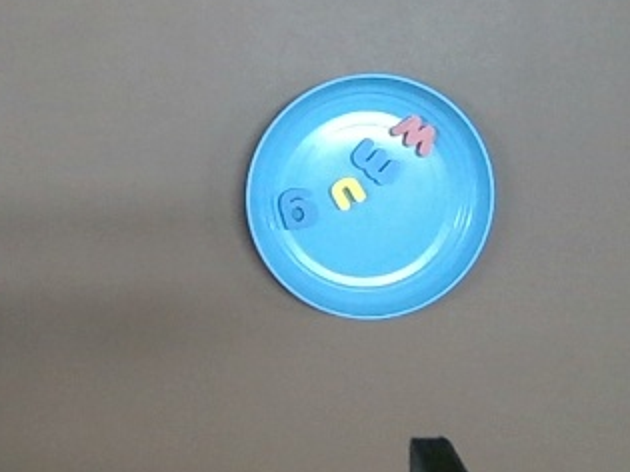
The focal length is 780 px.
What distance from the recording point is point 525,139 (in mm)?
647

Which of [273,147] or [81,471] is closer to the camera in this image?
[273,147]

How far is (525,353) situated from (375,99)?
0.814ft

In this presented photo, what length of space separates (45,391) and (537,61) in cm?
49.2

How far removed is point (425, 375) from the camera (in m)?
0.67

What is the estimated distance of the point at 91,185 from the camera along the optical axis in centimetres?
62.4

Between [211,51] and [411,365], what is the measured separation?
0.31 metres

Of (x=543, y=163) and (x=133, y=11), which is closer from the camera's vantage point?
(x=133, y=11)

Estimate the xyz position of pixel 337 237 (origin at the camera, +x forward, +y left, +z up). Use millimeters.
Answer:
(640, -17, 0)

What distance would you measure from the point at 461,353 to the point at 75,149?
1.191ft

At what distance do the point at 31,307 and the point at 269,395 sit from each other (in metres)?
0.21

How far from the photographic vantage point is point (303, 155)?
62.7 cm

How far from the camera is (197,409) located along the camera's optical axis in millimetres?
663

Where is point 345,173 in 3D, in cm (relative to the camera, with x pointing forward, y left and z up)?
(63.3, -2.3, 5.2)

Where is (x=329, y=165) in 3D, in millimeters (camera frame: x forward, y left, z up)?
(631, -10, 58)

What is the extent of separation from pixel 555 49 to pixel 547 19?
0.99 inches

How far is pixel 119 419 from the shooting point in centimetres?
65.9

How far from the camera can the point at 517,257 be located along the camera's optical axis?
2.174 ft

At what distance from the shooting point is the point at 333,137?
24.70 inches

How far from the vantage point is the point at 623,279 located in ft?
2.21
